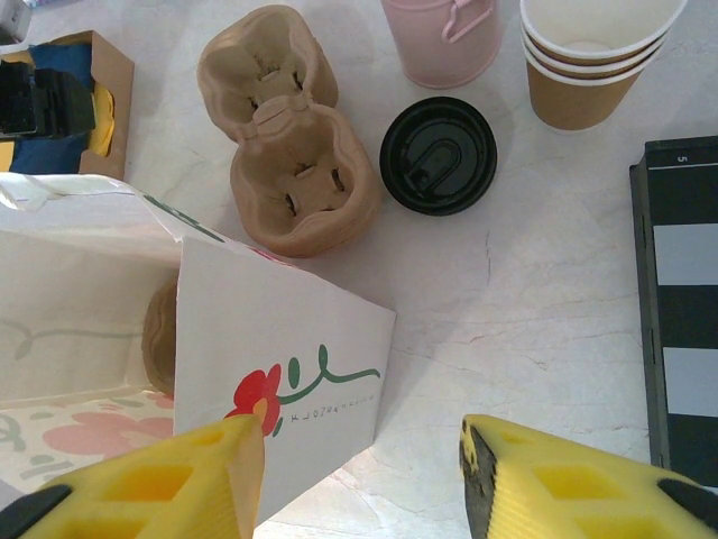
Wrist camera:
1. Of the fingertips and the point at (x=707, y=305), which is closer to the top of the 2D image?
the point at (x=707, y=305)
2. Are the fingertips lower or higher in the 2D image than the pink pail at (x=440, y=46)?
lower
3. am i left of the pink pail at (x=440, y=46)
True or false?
true
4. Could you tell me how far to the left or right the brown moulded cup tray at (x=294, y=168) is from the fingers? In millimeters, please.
54 millimeters left
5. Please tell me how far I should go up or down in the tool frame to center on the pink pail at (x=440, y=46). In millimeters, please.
79 millimeters up
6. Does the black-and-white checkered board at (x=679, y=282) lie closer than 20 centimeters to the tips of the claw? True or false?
false
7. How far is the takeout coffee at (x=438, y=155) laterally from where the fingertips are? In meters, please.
0.066 meters right
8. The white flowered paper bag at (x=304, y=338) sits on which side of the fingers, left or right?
left
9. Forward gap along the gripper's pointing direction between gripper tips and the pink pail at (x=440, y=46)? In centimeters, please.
around 32.1 centimeters
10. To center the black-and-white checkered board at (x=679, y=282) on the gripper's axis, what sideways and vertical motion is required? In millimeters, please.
205 millimeters right / 57 millimeters down
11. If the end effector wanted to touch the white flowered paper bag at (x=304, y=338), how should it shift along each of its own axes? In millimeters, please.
25 millimeters left / 48 millimeters down / 105 millimeters forward
